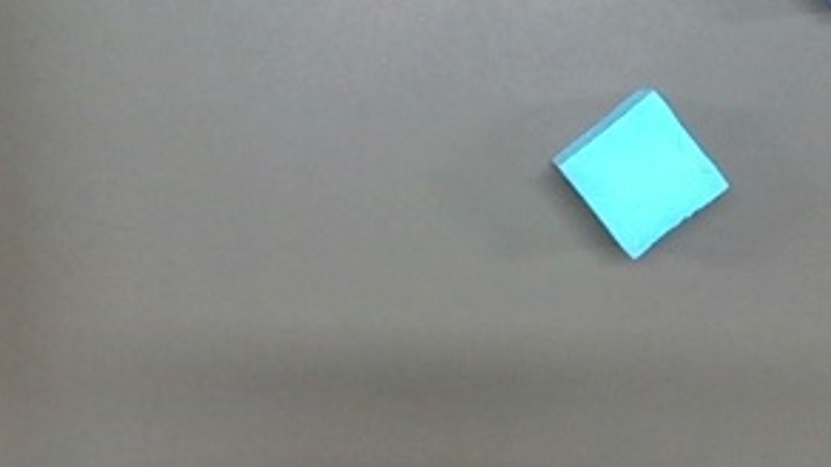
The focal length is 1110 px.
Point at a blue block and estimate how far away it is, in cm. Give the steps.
Pixel: (641, 175)
Edges: (600, 120), (679, 221)
Apparent size = sqrt((679 - 600)^2 + (221 - 120)^2) = 128 px
Real size ≈ 6.3 cm
Depth = focal length * real size / apparent size = 1110 * 6.3 / 128 = 54.6 cm
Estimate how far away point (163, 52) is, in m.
0.59
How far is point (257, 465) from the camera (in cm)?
62.9
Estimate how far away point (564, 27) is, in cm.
58.6
